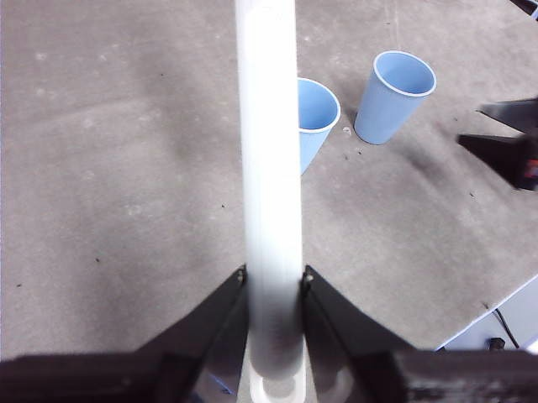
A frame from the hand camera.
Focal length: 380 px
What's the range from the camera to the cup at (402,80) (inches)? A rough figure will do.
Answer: 20
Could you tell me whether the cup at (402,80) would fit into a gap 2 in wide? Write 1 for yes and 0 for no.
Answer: 0
